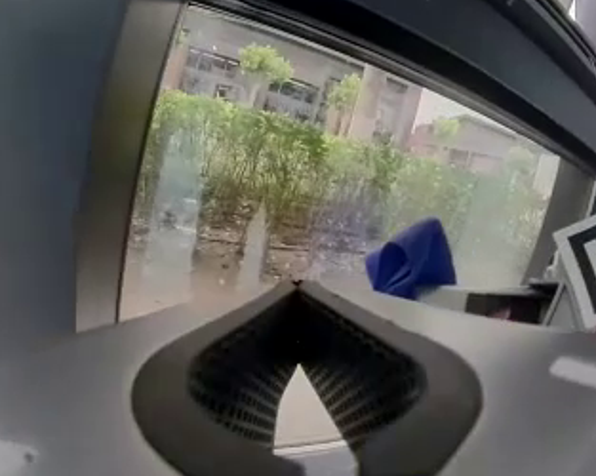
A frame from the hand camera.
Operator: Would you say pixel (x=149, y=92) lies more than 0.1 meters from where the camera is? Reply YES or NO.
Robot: YES
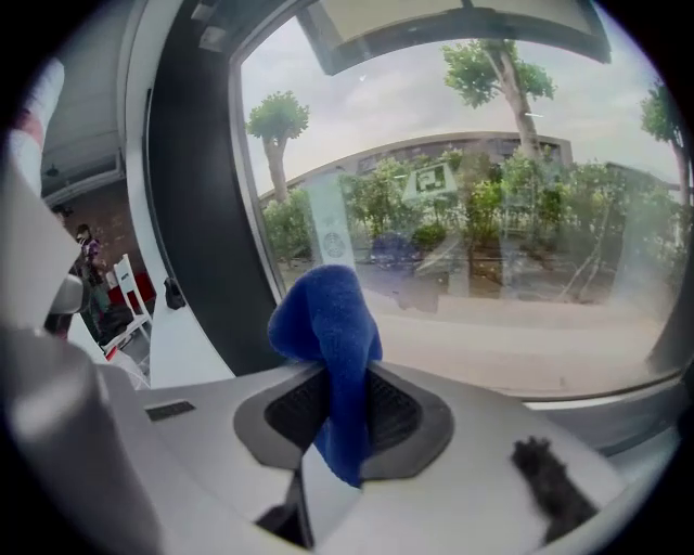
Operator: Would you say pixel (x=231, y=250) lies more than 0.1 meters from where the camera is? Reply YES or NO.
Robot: YES
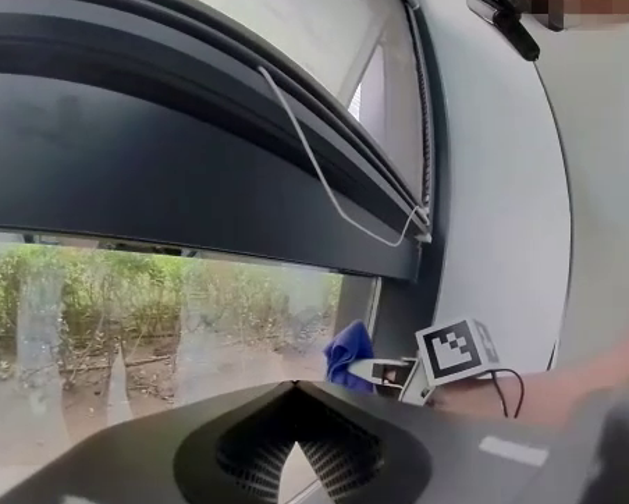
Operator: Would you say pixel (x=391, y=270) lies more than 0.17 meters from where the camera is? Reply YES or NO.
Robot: YES
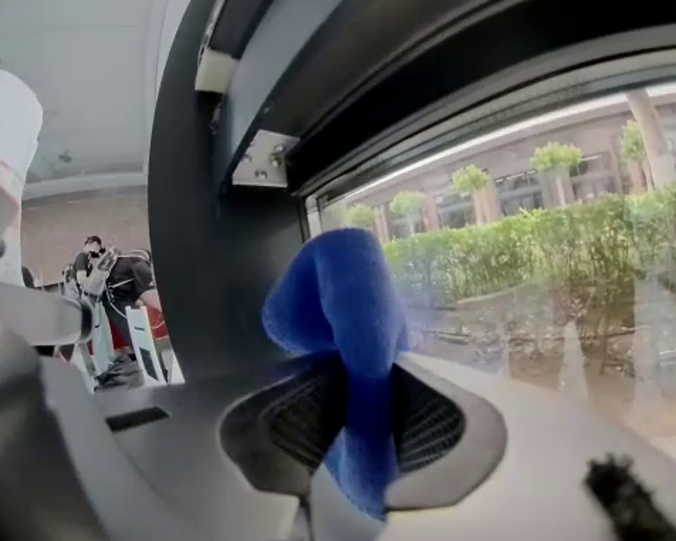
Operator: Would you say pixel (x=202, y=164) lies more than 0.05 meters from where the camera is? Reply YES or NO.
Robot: YES
